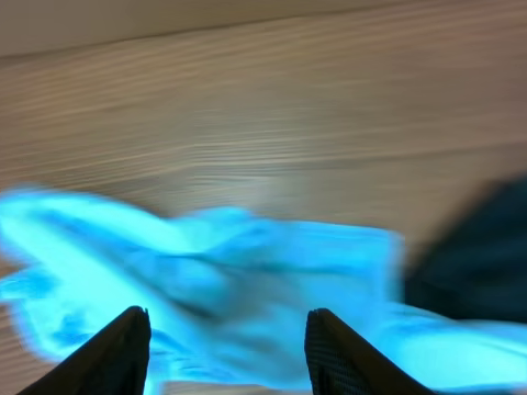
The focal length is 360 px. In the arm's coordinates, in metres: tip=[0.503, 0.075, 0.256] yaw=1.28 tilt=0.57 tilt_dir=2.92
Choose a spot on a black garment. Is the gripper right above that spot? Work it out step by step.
Black garment: at (499, 273)
Spot straight below the gripper: (239, 267)
Gap right in the image ≈ 0.248 m
Gap up in the image ≈ -0.005 m
Image right, in the arm's axes = (cos(yaw), sin(yaw)) = (cos(1.28), sin(1.28)) = (0.287, 0.958)
Image up, in the arm's axes = (-sin(yaw), cos(yaw)) = (-0.958, 0.287)
Move = gap right × image right + gap up × image up = 0.248 × (0.287, 0.958) + (-0.005) × (-0.958, 0.287) = (0.076, 0.236) m
Goal = tip + move = (0.503, 0.075) + (0.076, 0.236) = (0.579, 0.311) m
Distance to move = √(0.076² + 0.236²) = 0.248 m
Lined up (within 0.02 m)? 0.248 ≥ 0.02, so no
